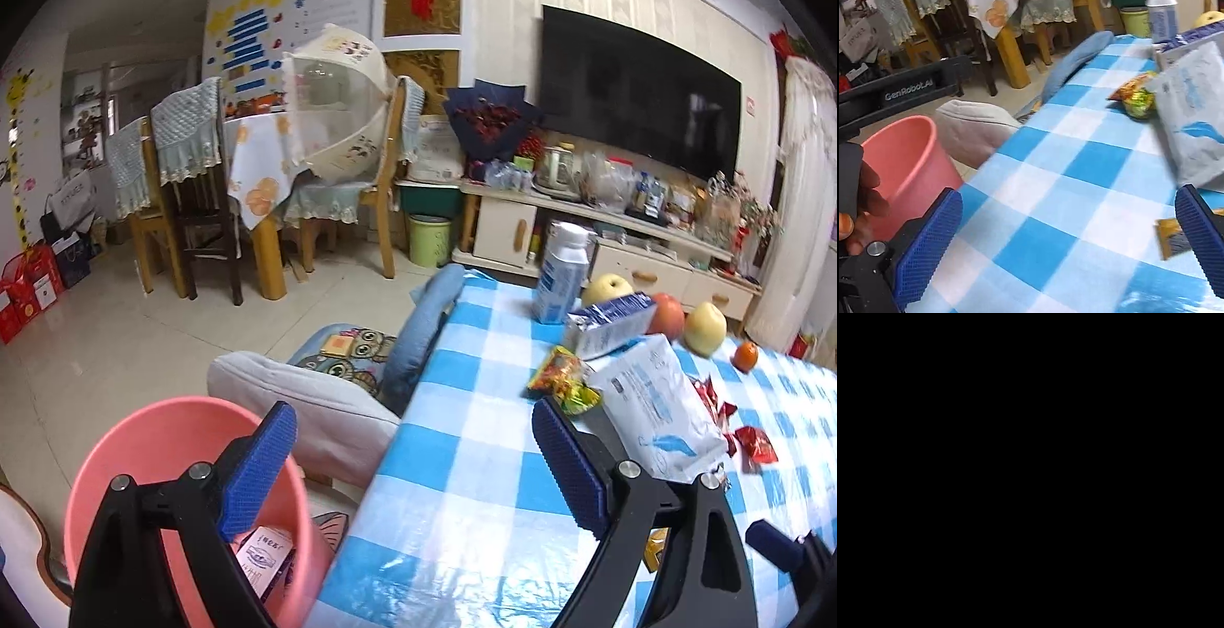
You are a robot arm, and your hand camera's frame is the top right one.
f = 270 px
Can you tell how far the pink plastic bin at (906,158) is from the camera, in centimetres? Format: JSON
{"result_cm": 42.4}
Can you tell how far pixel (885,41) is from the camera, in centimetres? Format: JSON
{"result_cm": 286.6}
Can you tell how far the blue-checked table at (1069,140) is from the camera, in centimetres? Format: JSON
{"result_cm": 32.0}
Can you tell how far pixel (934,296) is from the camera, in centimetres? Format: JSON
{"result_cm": 21.6}
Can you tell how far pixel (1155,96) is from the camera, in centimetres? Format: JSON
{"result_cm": 26.9}
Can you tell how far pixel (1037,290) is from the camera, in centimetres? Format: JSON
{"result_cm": 19.7}
